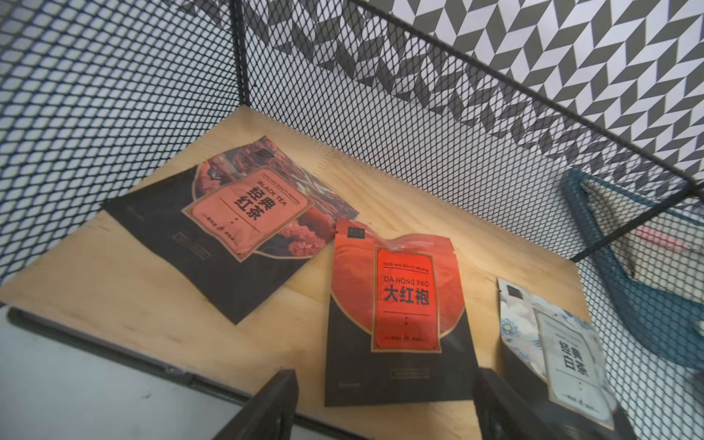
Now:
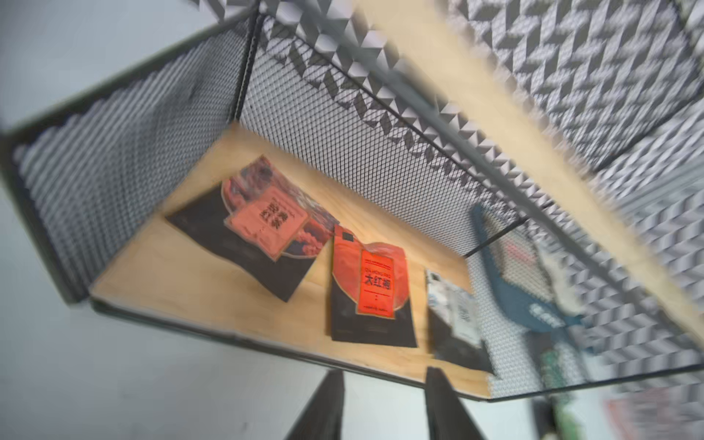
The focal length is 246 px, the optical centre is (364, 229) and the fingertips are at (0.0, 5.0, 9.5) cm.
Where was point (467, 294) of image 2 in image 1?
[578, 322]
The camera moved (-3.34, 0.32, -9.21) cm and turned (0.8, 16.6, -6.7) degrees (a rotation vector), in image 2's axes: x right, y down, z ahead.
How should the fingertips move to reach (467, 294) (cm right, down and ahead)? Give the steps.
In image 1: (578, 322)
Lens distortion: small
Without the rotation = (578, 322) rotated by (-0.8, -16.6, 6.7) degrees = (467, 327)
Shift in y = 327 - 294 = 33 px
Pixels from centre = 327 - 229 = 98 px
Depth = (focal length × move down - pixels from centre × move ahead) / shift = (246 × 0.32 - 98 × (-9.21)) / 33 = (78.72 - (-902.58)) / 33 = 981.3 / 33 = 29.7 cm
Right of the camera ≈ 12.4 cm
Down from the camera ≈ 7.4 cm
Offset = (right, down, depth) - fingertips = (12.4, 7.4, 29.7) - (0.0, 5.0, 9.5) = (12.4, 2.4, 20.2) cm
Would closing now pinch that exact spot? no
